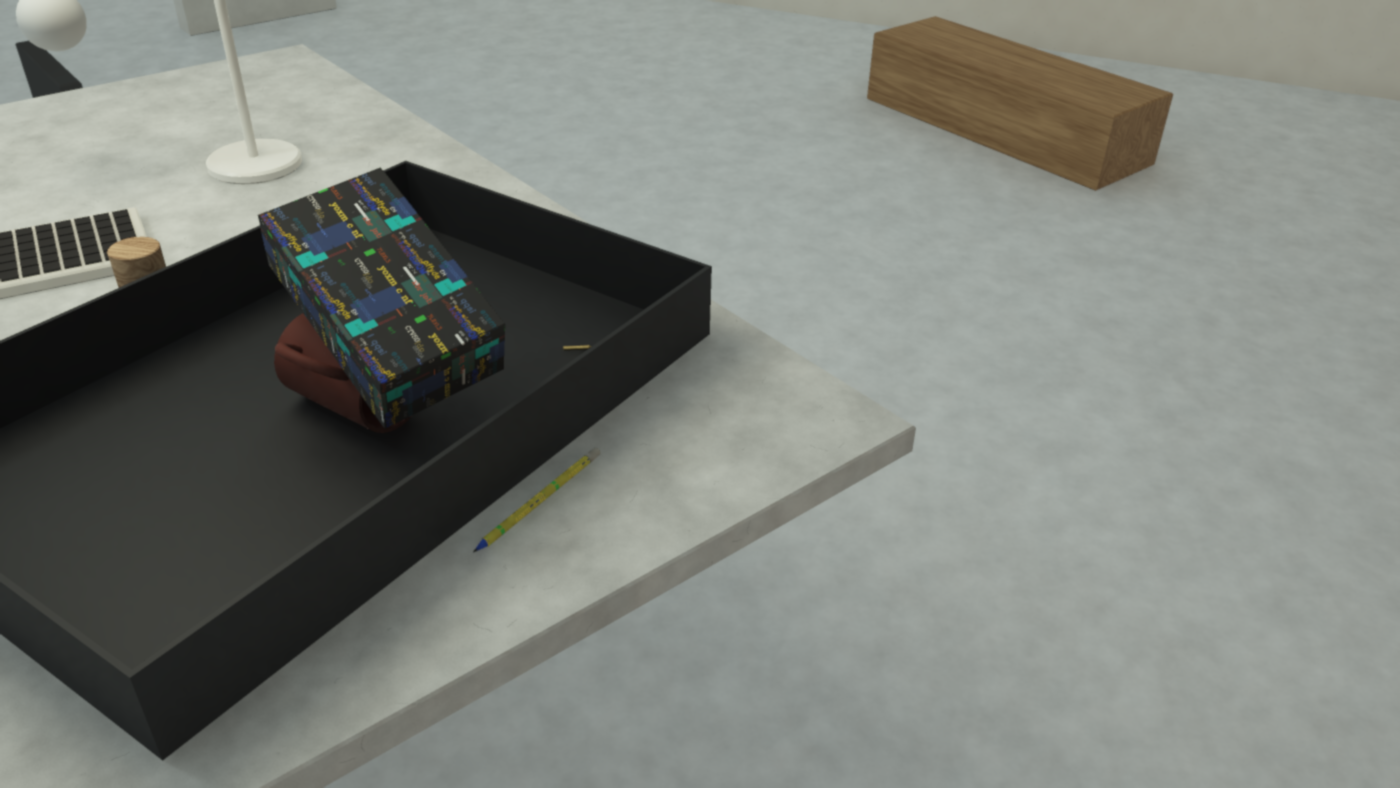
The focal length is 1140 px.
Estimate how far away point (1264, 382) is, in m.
2.216
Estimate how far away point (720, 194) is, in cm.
285.3
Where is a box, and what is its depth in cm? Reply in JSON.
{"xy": [383, 295], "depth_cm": 87.4}
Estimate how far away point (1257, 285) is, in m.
2.532
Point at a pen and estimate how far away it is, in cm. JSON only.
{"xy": [537, 499], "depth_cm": 88.6}
